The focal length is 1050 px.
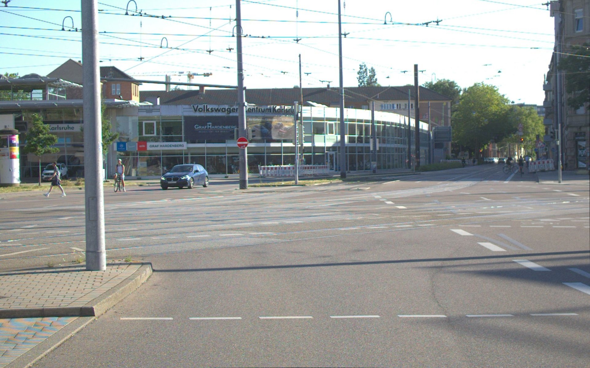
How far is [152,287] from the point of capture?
12983 millimetres

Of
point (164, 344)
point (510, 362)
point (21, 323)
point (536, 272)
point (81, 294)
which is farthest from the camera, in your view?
point (536, 272)

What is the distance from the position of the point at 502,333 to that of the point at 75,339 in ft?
12.8

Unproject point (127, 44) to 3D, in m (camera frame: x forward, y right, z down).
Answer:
(33.59, -5.28, -4.32)

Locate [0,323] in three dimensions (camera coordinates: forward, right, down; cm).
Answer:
(994, -277, 135)

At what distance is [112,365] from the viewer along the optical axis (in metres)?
7.98

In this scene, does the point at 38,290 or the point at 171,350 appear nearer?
the point at 171,350

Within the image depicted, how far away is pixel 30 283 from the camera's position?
1240cm

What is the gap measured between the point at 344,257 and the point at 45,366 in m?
9.64

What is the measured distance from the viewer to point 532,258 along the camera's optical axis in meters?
17.1

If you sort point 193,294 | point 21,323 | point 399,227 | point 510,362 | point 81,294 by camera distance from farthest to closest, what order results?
point 399,227 → point 193,294 → point 81,294 → point 21,323 → point 510,362

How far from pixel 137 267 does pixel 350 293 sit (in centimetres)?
320

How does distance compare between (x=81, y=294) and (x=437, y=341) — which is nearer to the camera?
(x=437, y=341)

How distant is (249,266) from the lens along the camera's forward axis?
613 inches

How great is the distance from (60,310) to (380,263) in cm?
701

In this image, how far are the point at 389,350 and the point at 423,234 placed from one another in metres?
12.6

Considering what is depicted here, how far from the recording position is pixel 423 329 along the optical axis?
32.3 feet

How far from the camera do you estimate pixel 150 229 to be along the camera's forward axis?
79.4 feet

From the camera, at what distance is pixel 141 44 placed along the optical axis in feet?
111

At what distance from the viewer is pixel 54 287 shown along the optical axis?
471 inches

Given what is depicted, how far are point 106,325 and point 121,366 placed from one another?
6.41ft

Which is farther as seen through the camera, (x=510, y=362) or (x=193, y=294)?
(x=193, y=294)

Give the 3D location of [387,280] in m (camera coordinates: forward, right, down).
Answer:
(14.10, 1.26, 1.33)
